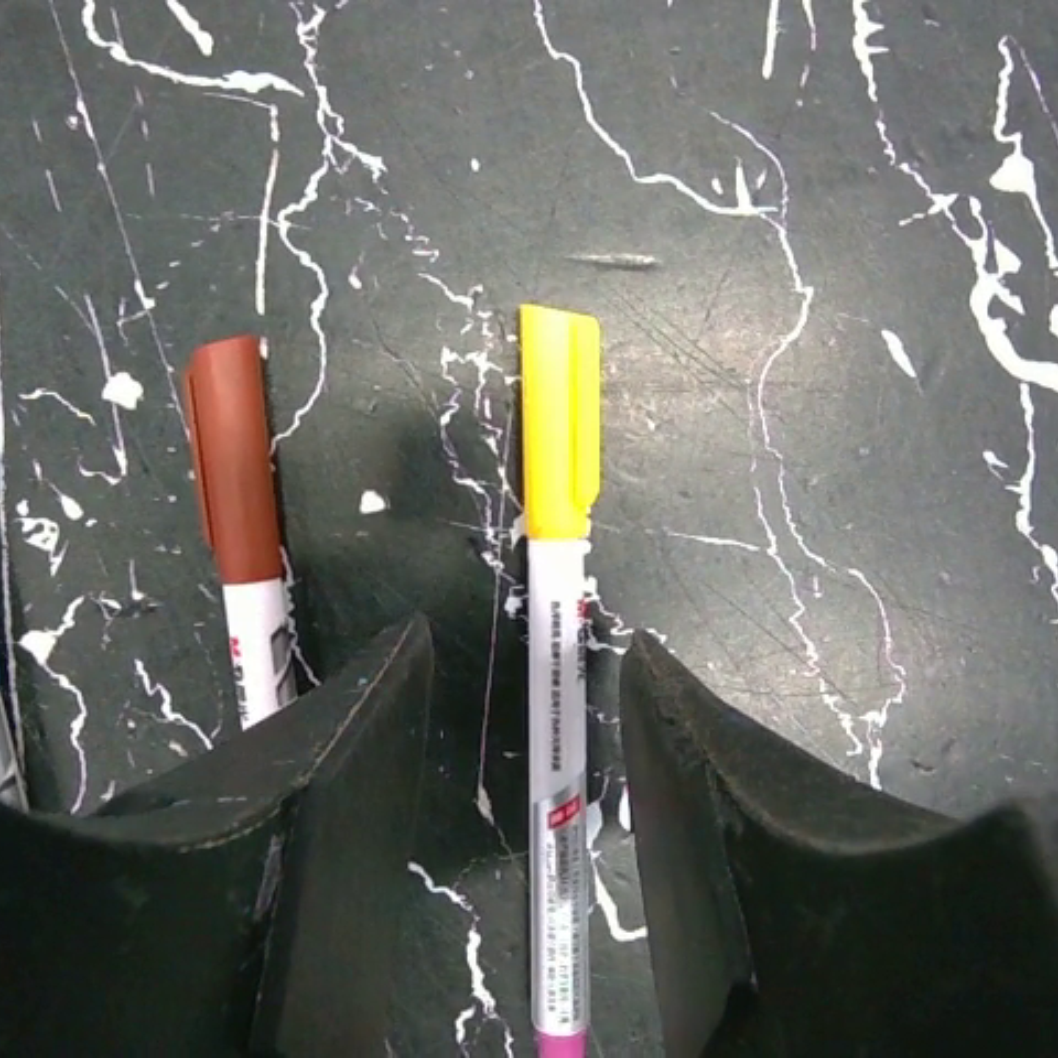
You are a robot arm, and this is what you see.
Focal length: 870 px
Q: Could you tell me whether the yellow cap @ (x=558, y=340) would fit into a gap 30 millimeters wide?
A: yes
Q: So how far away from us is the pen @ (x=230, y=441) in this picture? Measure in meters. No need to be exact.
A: 0.15 meters
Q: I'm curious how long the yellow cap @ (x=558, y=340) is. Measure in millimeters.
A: 39 millimeters
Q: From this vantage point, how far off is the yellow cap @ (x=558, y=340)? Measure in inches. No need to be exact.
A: 6 inches
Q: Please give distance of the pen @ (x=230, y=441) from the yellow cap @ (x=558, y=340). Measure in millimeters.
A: 58 millimeters
